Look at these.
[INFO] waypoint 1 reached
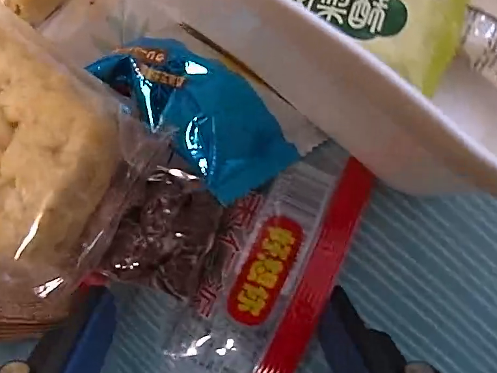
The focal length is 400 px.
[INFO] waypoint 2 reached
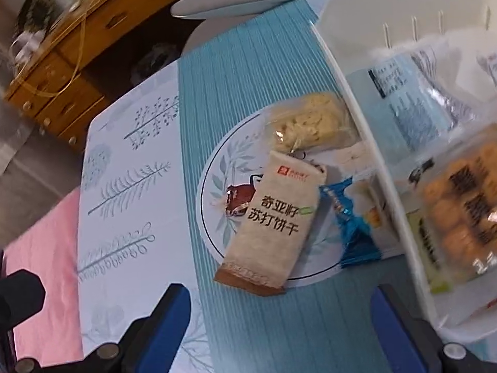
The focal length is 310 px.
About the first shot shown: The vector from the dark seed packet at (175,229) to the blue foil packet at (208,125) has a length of 3 cm.
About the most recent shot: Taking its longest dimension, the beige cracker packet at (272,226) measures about 13 cm.
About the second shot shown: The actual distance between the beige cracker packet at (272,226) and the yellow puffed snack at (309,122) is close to 10 cm.
